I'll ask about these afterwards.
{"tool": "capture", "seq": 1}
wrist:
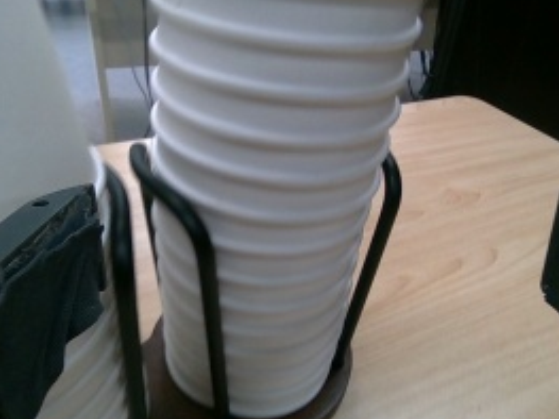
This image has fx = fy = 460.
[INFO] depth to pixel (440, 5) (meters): 1.50
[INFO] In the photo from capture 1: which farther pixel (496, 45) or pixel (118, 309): pixel (496, 45)
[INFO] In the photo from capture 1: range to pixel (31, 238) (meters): 0.07
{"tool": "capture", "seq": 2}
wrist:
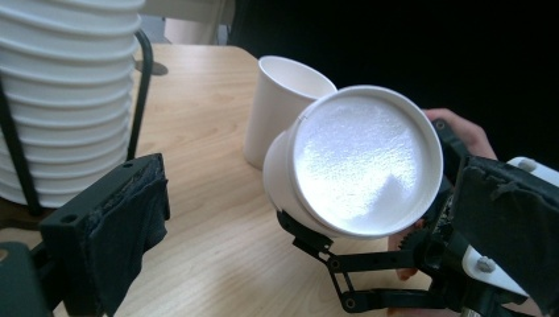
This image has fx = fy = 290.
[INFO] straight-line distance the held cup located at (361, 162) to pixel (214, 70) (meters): 0.42
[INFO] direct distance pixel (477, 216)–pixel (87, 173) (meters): 0.22
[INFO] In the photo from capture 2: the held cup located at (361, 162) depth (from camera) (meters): 0.15
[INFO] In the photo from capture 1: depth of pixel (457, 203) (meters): 0.39
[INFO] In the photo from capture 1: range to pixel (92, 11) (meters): 1.37
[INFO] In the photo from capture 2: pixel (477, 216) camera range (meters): 0.08
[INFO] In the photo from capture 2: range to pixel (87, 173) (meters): 0.20
